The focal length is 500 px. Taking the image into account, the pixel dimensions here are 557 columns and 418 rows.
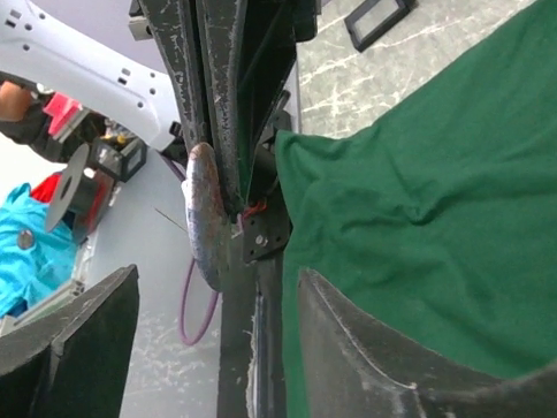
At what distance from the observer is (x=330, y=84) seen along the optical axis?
608mm

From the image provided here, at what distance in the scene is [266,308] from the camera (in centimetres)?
50.7

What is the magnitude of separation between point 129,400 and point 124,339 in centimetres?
54.8

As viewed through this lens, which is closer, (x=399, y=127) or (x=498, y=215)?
(x=498, y=215)

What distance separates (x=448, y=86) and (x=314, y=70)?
0.720 ft

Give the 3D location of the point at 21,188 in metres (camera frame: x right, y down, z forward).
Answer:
(-0.628, -0.051, 1.165)

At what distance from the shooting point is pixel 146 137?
1.600 feet

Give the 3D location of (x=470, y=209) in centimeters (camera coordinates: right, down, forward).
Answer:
(14.6, 0.0, 39.6)

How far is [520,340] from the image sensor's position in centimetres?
32.1

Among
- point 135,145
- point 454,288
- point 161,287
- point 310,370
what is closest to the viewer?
point 310,370

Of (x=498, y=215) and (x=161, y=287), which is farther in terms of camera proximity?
(x=161, y=287)

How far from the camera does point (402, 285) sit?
40.2cm

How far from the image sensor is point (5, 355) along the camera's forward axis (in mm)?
77

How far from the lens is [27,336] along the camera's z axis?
0.087 meters

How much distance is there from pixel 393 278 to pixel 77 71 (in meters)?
0.329

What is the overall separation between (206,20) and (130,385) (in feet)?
1.899

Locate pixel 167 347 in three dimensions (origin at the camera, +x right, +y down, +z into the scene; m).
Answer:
(-0.138, 0.170, 0.604)

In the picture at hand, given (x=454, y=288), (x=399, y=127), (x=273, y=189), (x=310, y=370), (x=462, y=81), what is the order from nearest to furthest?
(x=310, y=370) → (x=454, y=288) → (x=462, y=81) → (x=399, y=127) → (x=273, y=189)

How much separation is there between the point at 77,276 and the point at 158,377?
0.403 meters

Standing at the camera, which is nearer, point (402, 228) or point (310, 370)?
point (310, 370)

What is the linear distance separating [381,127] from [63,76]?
307mm

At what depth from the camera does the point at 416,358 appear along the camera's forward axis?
8.2 centimetres

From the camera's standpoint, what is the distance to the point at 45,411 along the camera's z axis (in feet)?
0.241
